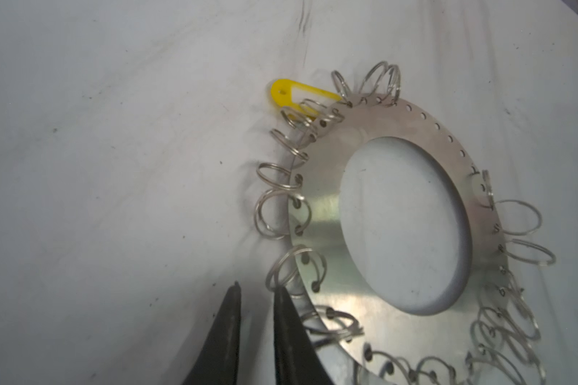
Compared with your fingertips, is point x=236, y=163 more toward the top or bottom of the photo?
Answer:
top
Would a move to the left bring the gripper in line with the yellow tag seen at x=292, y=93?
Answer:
no
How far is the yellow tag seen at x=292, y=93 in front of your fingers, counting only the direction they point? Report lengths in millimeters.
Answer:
about 83 millimeters
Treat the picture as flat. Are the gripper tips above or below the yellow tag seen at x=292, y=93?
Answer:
below
